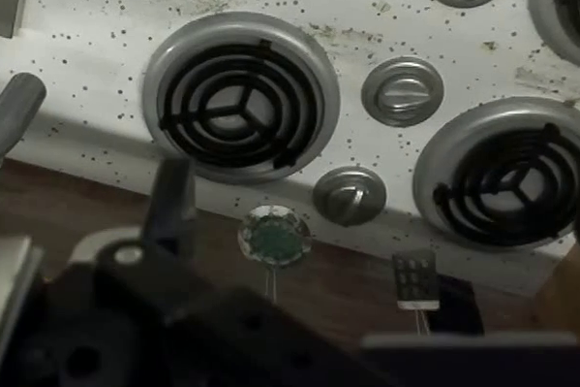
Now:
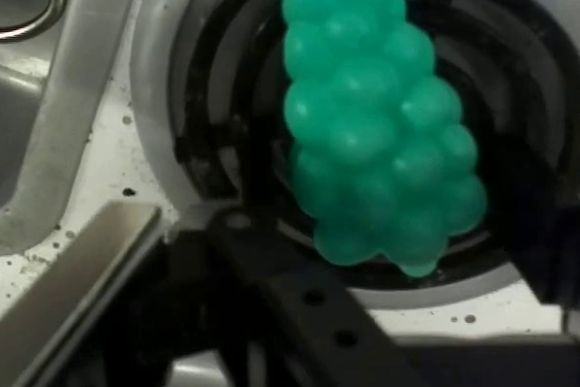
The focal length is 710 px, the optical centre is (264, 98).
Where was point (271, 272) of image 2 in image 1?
on the gripper
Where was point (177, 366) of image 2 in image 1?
[236, 24]
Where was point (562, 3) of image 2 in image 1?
out of view
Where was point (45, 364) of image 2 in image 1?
on the gripper
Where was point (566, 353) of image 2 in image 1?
on the gripper
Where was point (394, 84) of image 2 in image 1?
out of view
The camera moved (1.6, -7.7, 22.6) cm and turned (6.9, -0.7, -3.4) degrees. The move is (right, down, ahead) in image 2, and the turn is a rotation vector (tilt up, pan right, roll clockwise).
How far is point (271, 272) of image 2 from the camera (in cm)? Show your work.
In image 1: it moves with the camera, so can't triangulate
Depth by eye: about 10.2 cm
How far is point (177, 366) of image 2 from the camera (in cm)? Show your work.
In image 1: (236, 24)
Lens distortion: small
With the camera's turn undone = (236, 24) rotated by (-6.9, 0.7, 3.4) degrees = (247, 108)
Parallax in y = 108 - 366 = -258 px
Pixels from centre = 108 - 98 = 10 px
Depth = (focal length * move down - pixels from centre * move ahead) / parallax = (710 * (-7.7) - 10 * 22.6) / (-258) = (-5467 - 226) / (-258) = -5693 / (-258) = 22.1 cm
